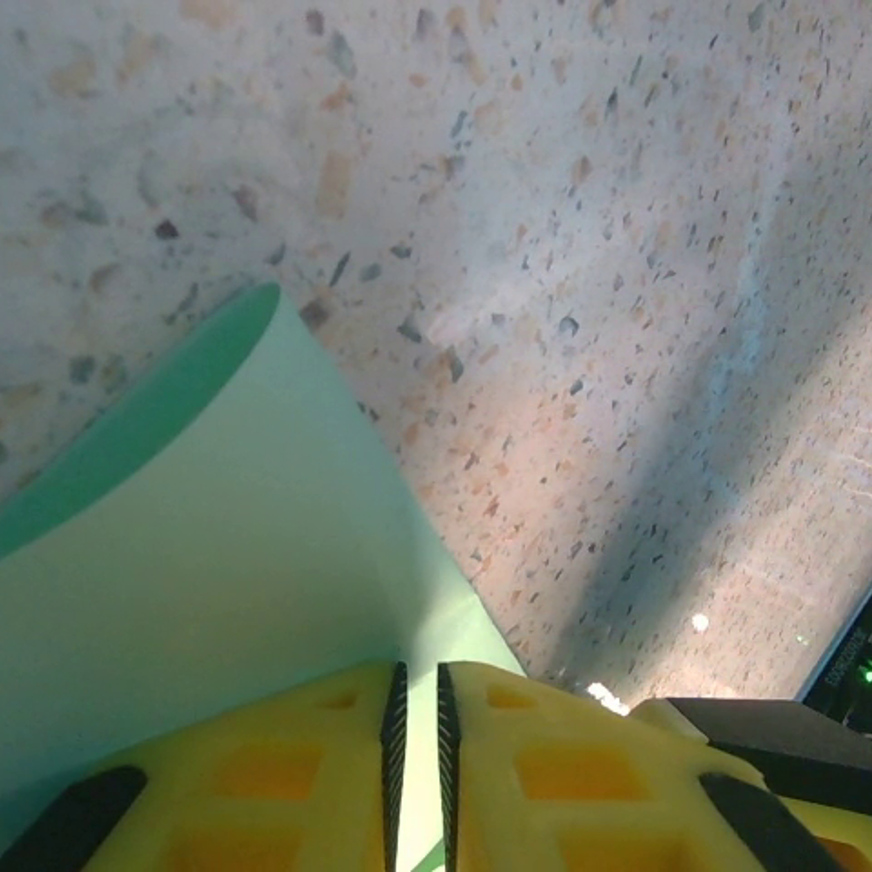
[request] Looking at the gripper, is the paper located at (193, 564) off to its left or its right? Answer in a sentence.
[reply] Horizontally, the paper located at (193, 564) is offset from the gripper to the left.
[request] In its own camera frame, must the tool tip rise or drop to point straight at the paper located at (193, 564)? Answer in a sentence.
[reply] Pointing the TCP at the paper located at (193, 564) means moving it in the image up.
